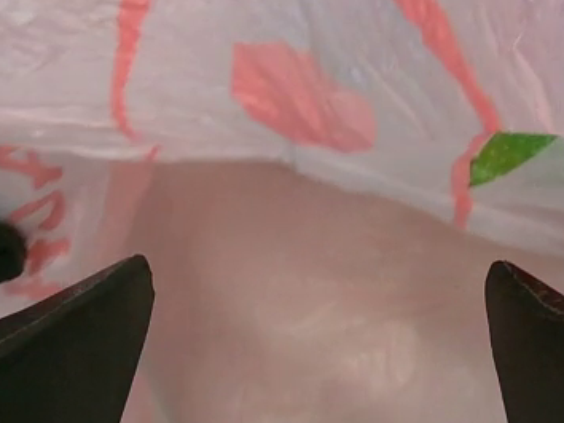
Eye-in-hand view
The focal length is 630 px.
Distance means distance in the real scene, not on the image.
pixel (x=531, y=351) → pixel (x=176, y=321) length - 25 cm
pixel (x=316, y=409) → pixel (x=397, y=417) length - 4 cm
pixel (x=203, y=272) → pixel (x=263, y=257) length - 4 cm
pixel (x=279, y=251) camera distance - 32 cm
